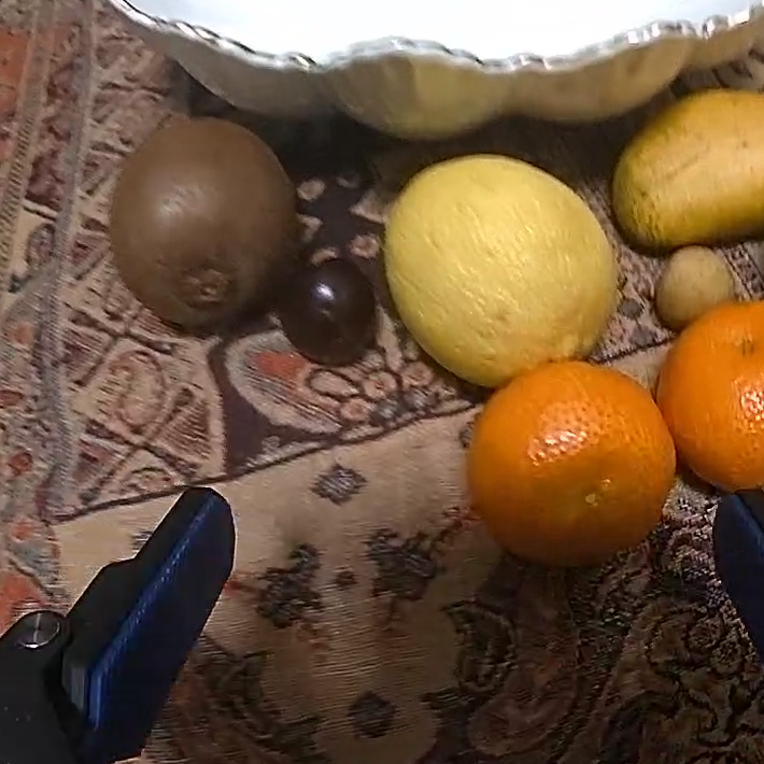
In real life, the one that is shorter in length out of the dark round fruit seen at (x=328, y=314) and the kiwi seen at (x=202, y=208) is the dark round fruit.
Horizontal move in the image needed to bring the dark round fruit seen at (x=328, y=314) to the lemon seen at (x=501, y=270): right.
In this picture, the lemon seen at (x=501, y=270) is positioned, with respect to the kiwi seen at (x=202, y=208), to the right.
